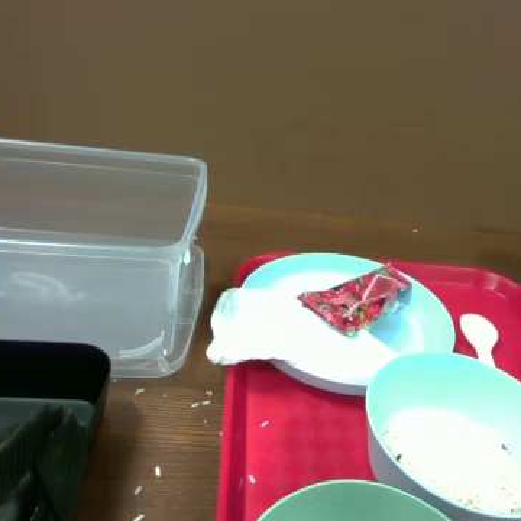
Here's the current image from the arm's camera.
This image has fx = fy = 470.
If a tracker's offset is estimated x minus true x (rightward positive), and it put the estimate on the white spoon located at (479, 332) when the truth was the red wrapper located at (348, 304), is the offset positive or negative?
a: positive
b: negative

a

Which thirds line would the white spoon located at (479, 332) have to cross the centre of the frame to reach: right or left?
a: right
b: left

b

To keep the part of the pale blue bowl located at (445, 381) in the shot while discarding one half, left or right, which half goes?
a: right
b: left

b

